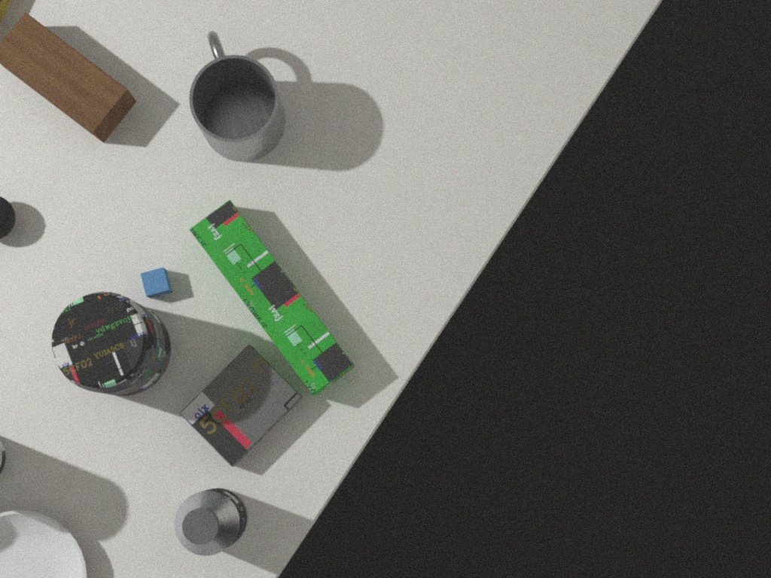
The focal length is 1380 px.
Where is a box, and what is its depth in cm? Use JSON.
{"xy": [272, 298], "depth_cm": 127.0}
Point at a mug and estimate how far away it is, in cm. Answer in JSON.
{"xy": [237, 105], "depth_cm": 132.5}
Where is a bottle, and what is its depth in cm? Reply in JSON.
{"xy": [211, 521], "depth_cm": 115.4}
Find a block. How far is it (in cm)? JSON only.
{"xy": [156, 282], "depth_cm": 128.9}
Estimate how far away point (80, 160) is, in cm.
132.4
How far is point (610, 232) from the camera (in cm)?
218.5
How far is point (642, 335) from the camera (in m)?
2.167
